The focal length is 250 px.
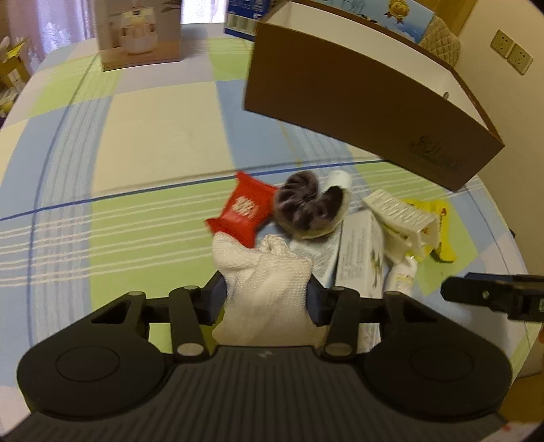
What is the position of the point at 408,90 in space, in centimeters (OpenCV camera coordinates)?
(15.0, -13.0, 21.1)

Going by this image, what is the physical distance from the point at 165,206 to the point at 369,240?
0.174 m

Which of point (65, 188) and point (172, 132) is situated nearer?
point (65, 188)

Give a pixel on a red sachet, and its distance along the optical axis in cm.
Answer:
(246,207), 20.0 cm

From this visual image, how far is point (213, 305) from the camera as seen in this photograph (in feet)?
0.350

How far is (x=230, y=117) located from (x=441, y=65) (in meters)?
0.425

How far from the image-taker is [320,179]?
0.859 ft

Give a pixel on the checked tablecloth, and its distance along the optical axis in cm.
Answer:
(142, 135), 24.6 cm

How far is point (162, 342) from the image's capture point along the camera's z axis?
0.154 meters

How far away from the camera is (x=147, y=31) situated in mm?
266

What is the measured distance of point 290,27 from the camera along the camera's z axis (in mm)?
374

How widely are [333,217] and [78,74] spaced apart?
0.445 meters

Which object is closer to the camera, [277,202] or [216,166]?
[277,202]

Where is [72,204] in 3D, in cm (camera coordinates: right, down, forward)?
(-18.5, -1.1, 19.1)

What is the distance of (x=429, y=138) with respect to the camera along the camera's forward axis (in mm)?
251

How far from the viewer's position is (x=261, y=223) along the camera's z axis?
0.664ft

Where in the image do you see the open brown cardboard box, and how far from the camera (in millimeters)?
[367,101], 240 millimeters

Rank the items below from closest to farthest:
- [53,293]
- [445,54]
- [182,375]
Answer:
[182,375], [53,293], [445,54]

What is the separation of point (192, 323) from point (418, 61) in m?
0.535

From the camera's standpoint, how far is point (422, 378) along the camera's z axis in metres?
0.042
